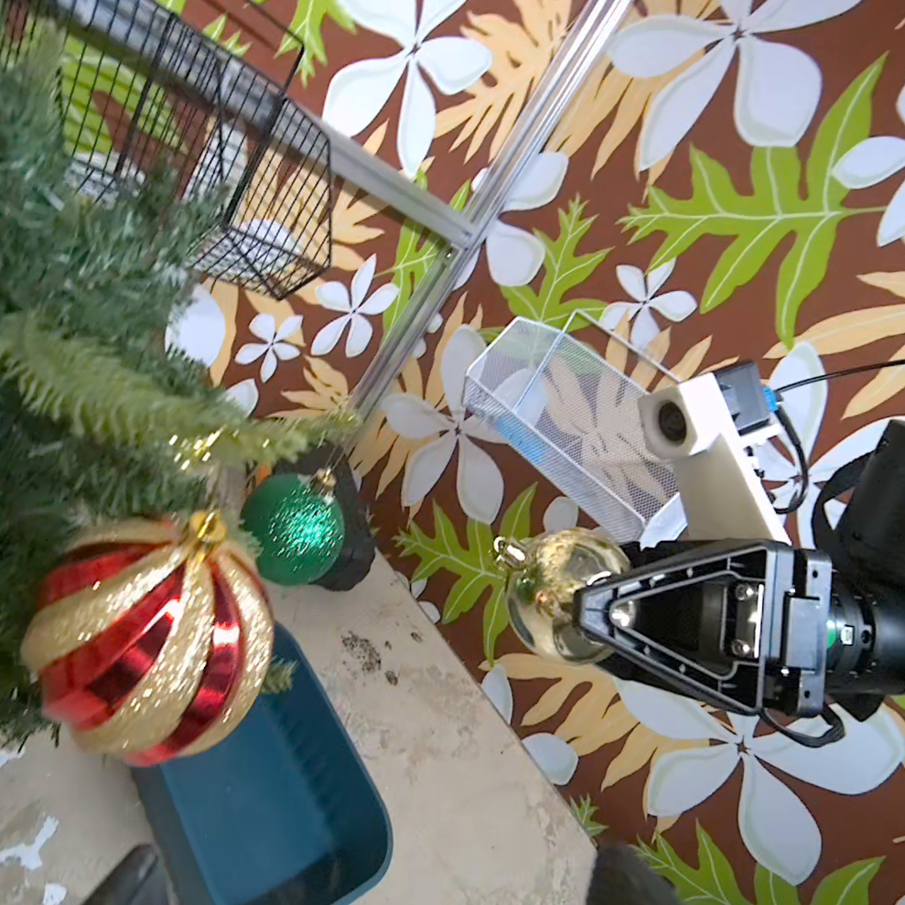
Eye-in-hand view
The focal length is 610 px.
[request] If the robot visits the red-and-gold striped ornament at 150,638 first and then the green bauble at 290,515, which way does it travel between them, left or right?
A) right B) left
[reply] A) right
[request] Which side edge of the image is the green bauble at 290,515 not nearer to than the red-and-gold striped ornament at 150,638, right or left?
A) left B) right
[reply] A) left
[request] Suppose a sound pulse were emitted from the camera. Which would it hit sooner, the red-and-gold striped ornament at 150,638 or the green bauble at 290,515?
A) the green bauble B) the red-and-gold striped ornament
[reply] B) the red-and-gold striped ornament
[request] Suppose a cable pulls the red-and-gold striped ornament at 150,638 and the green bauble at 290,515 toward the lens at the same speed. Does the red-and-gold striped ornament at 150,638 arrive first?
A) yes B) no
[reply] A) yes
